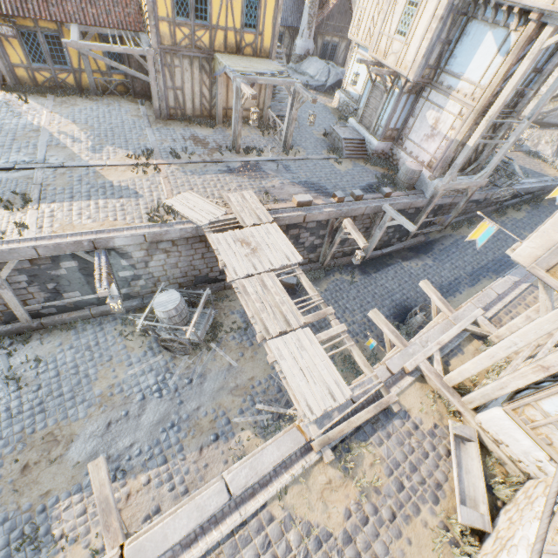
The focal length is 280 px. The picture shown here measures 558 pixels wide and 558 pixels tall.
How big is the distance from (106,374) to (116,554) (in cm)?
587

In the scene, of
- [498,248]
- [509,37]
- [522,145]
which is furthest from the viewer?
[522,145]

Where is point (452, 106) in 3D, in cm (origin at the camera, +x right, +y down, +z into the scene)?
(770, -766, 1241)

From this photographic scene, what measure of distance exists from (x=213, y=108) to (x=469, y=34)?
467 inches

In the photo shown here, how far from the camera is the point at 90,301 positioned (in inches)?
392

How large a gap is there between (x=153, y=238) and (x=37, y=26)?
489 inches

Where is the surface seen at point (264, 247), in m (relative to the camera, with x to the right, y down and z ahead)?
(-0.48, -1.06, 9.26)

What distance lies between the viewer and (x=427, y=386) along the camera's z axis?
7.30 metres

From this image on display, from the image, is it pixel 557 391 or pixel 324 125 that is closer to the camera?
pixel 557 391

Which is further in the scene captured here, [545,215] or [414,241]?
[545,215]

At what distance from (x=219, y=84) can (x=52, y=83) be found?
8.44 meters

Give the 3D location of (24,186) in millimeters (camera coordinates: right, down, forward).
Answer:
(-8647, -3159, 9492)

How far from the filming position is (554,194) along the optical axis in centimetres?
691

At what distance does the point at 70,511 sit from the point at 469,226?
859 inches

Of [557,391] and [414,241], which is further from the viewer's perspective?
[414,241]

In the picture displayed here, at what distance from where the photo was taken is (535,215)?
18016mm

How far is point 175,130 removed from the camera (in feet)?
45.9

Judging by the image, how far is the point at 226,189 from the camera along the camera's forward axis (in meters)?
11.4

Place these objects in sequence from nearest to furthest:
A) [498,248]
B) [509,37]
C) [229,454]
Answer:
[229,454], [509,37], [498,248]

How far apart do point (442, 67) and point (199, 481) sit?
18414 millimetres

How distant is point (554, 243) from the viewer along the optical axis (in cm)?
418

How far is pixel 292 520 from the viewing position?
200 inches

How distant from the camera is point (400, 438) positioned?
20.8 ft
